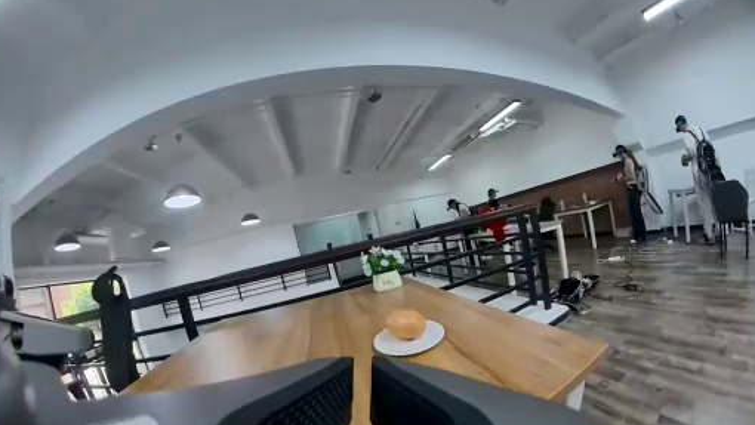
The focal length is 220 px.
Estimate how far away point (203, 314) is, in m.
5.757
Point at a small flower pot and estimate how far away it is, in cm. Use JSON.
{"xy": [384, 282], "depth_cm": 92.3}
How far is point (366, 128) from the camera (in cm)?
468.5
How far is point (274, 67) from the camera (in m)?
1.142
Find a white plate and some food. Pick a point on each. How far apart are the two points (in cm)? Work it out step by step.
White plate: pixel (387, 345), depth ≈ 43.9 cm
Food: pixel (404, 323), depth ≈ 43.8 cm
Difference across the image ≈ 6.1 cm
Depth difference = 43.9 - 43.8 = 0.1 cm
Distance = √(difference across the image² + depth difference²) = √(6.1² + 0.1²) = 6.1 cm
